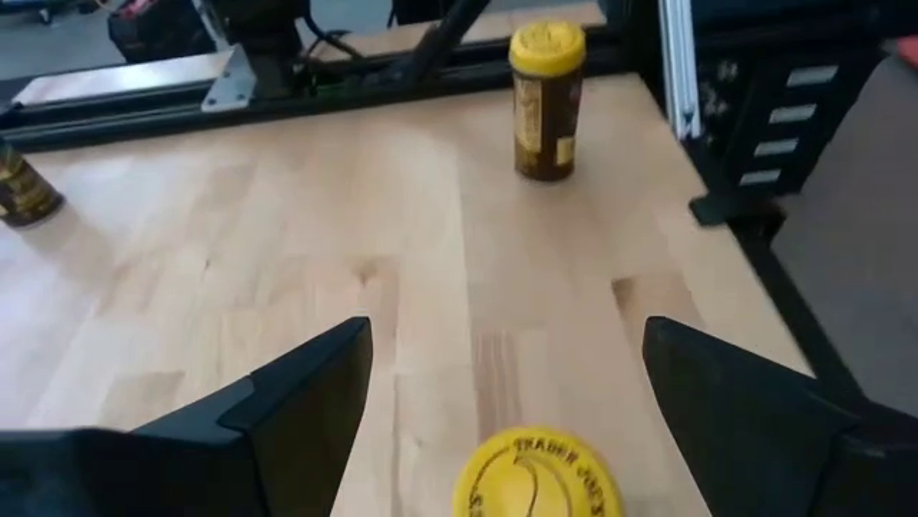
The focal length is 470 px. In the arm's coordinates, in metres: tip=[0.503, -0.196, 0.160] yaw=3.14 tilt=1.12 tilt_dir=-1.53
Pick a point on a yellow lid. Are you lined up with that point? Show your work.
Yellow lid: at (538, 474)
Going straight down, the gripper lands at: (509, 432)
Offset right in the picture ~ 0.008 m
Offset up in the picture ~ -0.014 m
Picture right, in the arm's axes = (cos(yaw), sin(yaw)) = (cos(3.14), sin(3.14)) = (-1.000, 0.002)
Picture up, in the arm's axes = (-sin(yaw), cos(yaw)) = (-0.002, -1.000)
Move = offset right * picture right + offset up * picture up = 0.008 * (-1.000, 0.002) + (-0.014) * (-0.002, -1.000) = (-0.008, 0.014) m
New position = tip + move = (0.503, -0.196) + (-0.008, 0.014) = (0.495, -0.182) m
Distance to move = sqrt((-0.008)**2 + 0.014**2) = 0.016 m
Lined up (within 0.02 m)? 0.016 < 0.02, so yes
